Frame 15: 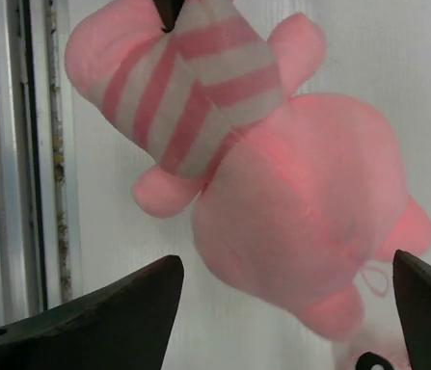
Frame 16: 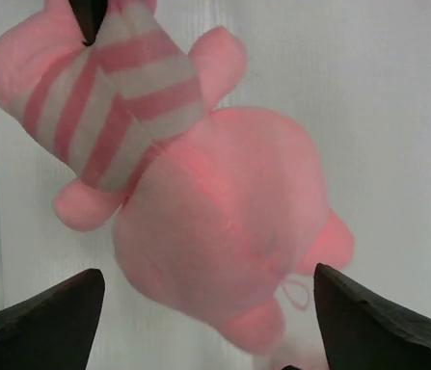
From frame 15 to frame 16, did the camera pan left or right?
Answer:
Right.
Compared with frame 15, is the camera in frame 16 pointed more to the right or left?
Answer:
Right.
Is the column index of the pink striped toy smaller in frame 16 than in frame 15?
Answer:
Yes.
